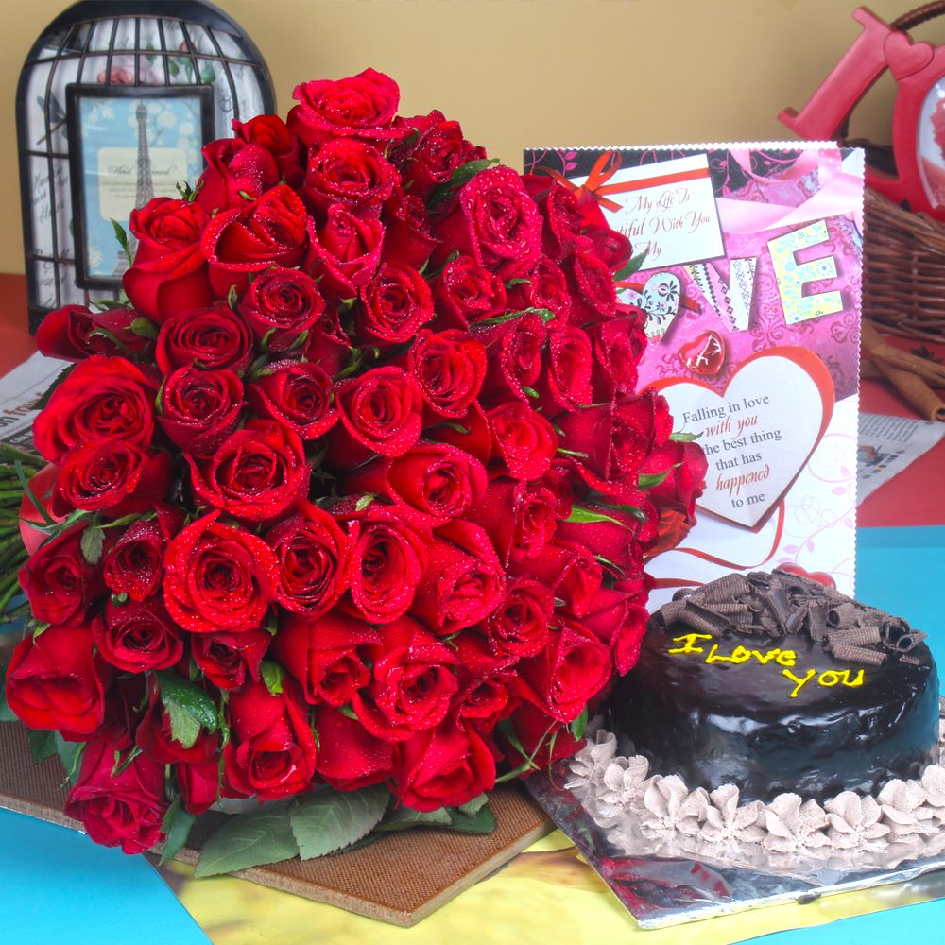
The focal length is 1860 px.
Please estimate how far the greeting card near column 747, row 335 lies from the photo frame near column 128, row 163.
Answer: From the greeting card near column 747, row 335 to the photo frame near column 128, row 163 it is 49.3 cm.
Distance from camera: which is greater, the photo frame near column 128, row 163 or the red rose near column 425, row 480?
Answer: Of the photo frame near column 128, row 163 and the red rose near column 425, row 480, the camera is farther from the photo frame.
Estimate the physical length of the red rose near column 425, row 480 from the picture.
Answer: Physically, the red rose near column 425, row 480 is about 5.8 cm in length.
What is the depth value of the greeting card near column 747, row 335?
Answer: The distance between the lens and the greeting card near column 747, row 335 is 98.8 cm.
